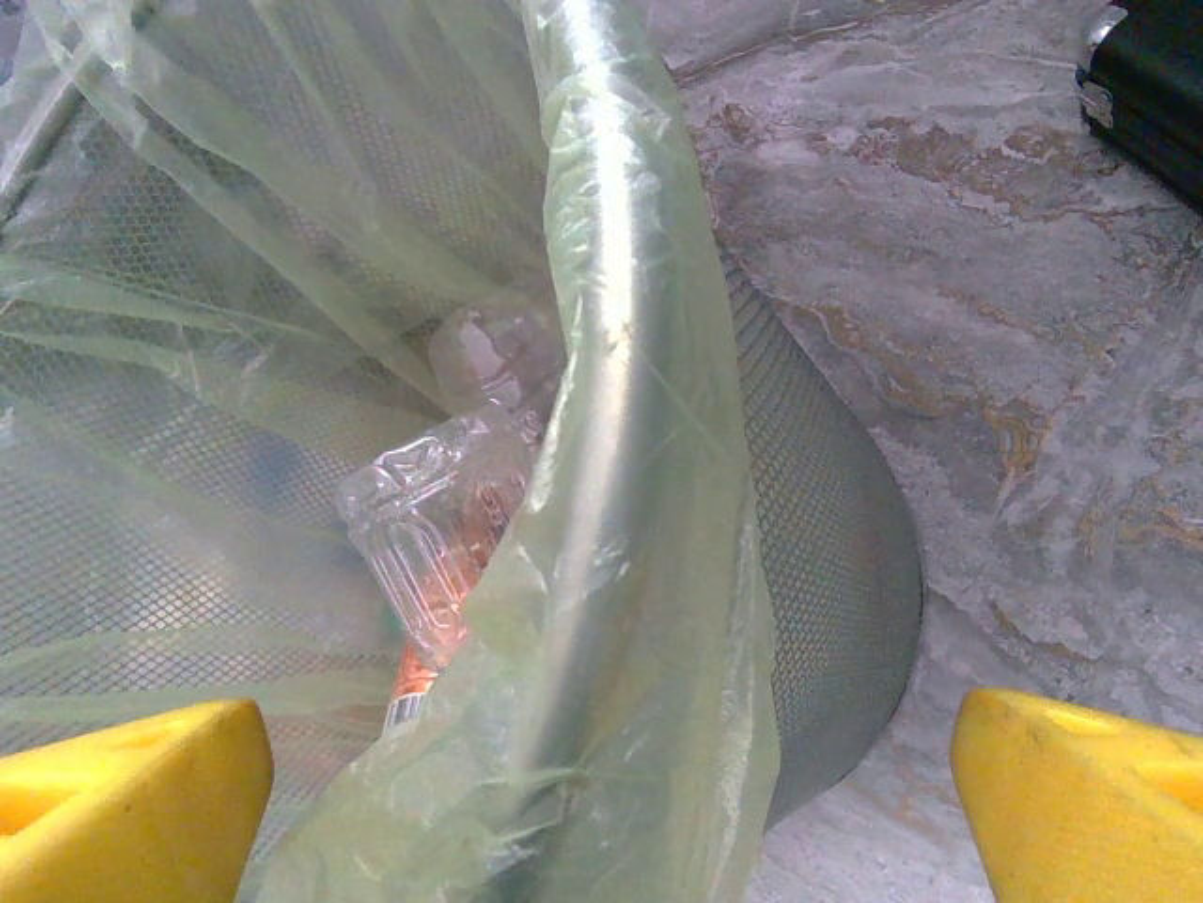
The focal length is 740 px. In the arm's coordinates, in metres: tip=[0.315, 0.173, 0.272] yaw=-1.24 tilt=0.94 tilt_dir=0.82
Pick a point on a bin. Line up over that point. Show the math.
Bin: pixel (256, 192)
Spot straight below the gripper: (612, 730)
Offset right in the image ~ -0.137 m
Offset up in the image ~ 0.157 m
Image right, in the arm's axes = (cos(yaw), sin(yaw)) = (cos(-1.24), sin(-1.24)) = (0.325, -0.946)
Image up, in the arm's axes = (-sin(yaw), cos(yaw)) = (0.946, 0.325)
Move = offset right * image right + offset up * image up = -0.137 * (0.325, -0.946) + 0.157 * (0.946, 0.325) = (0.104, 0.181) m
Goal = tip + move = (0.315, 0.173) + (0.104, 0.181) = (0.419, 0.354) m
Distance to move = sqrt(0.104**2 + 0.181**2) = 0.209 m
Lined up already (within 0.02 m)? 0.209 >= 0.02, so no
